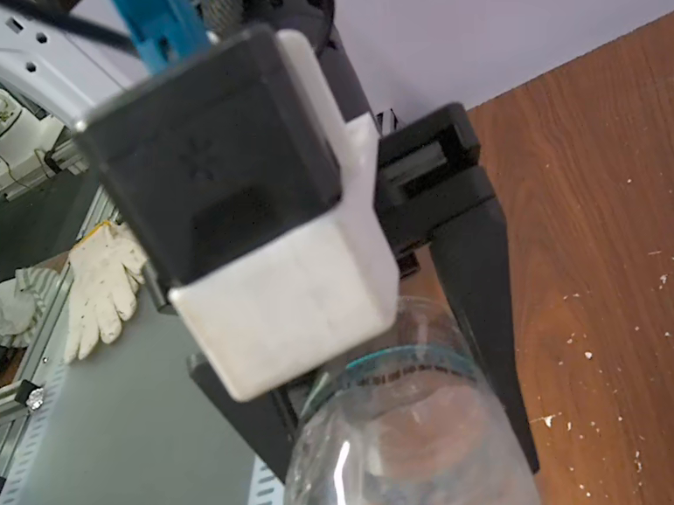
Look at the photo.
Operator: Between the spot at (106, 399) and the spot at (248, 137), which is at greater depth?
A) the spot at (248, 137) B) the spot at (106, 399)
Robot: B) the spot at (106, 399)
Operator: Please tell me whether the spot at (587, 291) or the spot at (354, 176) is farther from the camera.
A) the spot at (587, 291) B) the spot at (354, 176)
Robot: A) the spot at (587, 291)
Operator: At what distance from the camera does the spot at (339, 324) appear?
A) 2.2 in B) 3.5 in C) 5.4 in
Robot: B) 3.5 in
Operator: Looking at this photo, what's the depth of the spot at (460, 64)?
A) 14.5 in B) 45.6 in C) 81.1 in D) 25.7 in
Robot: D) 25.7 in
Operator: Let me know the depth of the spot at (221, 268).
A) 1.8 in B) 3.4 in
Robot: B) 3.4 in
